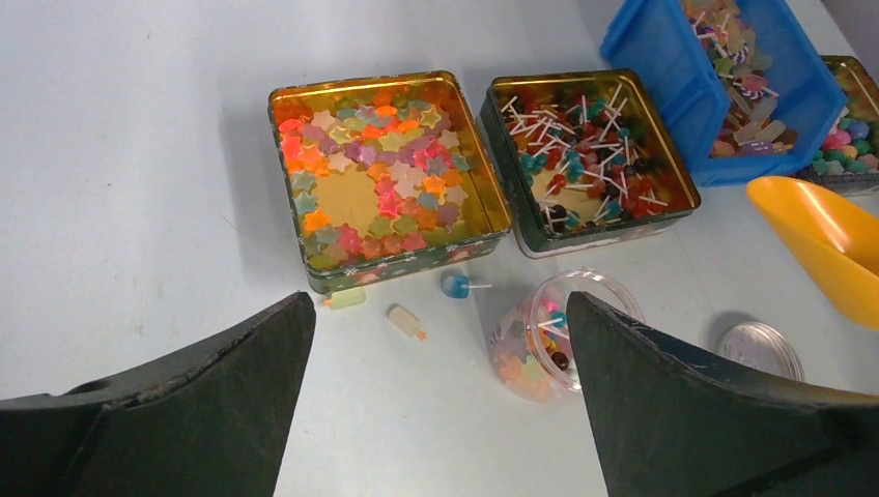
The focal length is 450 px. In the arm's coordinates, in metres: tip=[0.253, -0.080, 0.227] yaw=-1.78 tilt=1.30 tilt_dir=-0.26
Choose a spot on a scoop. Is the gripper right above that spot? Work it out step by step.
Scoop: at (825, 228)
Spot straight below the gripper: (387, 384)
Offset right in the image ≈ 0.234 m
Offset up in the image ≈ 0.069 m
Image right, in the arm's axes = (cos(yaw), sin(yaw)) = (cos(-1.78), sin(-1.78)) = (-0.208, -0.978)
Image up, in the arm's axes = (-sin(yaw), cos(yaw)) = (0.978, -0.208)
Move = offset right × image right + offset up × image up = 0.234 × (-0.208, -0.978) + 0.069 × (0.978, -0.208) = (0.019, -0.243) m
New position = tip + move = (0.253, -0.080) + (0.019, -0.243) = (0.272, -0.323) m
Length of the move = √(0.019² + (-0.243)²) = 0.244 m
Lined up (within 0.02 m)? 0.244 ≥ 0.02, so no
